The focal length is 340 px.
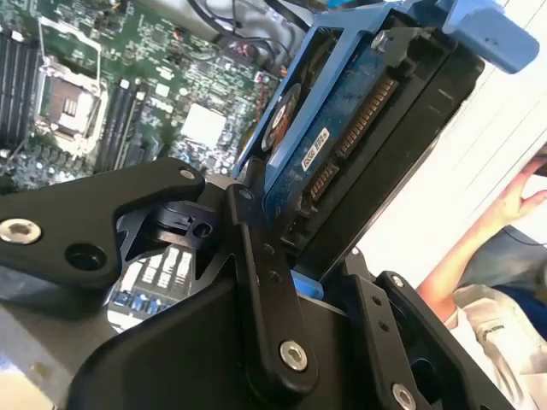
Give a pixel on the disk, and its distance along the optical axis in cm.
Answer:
[341,154], 10.1 cm

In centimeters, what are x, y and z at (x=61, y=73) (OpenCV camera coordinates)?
(-25.2, -15.6, 40.1)

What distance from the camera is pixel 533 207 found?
581mm

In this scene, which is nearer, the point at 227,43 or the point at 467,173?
the point at 227,43

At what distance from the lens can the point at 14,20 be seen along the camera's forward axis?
14.83 inches

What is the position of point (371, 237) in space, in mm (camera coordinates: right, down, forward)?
(165, 56, 562)

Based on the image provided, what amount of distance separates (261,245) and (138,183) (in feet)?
0.12

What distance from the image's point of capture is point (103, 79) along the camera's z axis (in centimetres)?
40.7

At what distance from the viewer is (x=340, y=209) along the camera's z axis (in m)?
0.10

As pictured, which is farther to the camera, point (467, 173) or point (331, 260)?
point (467, 173)

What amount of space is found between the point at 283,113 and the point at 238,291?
4.18 inches

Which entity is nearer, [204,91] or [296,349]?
[296,349]

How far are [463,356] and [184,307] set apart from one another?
0.255ft

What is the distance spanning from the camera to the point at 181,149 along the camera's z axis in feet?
1.49

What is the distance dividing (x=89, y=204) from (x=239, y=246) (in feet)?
0.12

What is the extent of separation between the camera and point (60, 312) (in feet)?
0.21

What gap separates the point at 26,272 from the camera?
59mm

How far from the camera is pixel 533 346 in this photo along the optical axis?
2.681 ft
